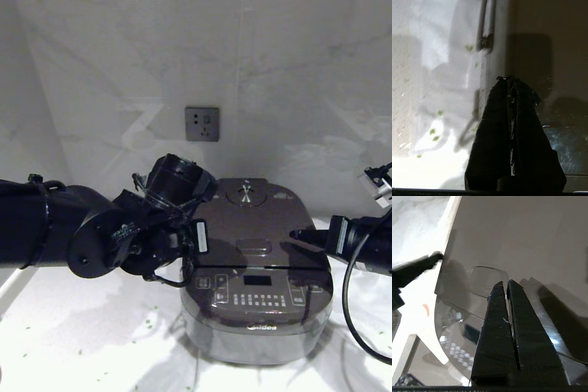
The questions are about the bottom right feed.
Guess how far pixel x=415, y=220 is from the lens. Report lengths in cm. Answer in JSON.
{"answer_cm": 67.4}
Guess how far pixel x=428, y=301 is from the lens. Report lengths in cm. Answer in JSON.
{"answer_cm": 62.4}
Guess how far pixel x=434, y=208 is from the lens. Report lengths in cm. Answer in JSON.
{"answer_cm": 70.6}
Guess how far pixel x=408, y=239 is from the lens. Report lengths in cm. Answer in JSON.
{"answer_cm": 67.6}
Guess how far pixel x=423, y=220 is from the lens. Report lengths in cm. Answer in JSON.
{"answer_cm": 69.5}
Guess how far pixel x=402, y=215 is from the lens. Report lengths in cm. Answer in JSON.
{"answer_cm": 64.2}
Say whether pixel x=412, y=322 is located less than 100cm from the camera that shot this. Answer in JSON.
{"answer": true}
Measure pixel x=402, y=215 to pixel x=434, y=208, straight line. Report lengths in cm. Answer in JSON.
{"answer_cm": 12.8}
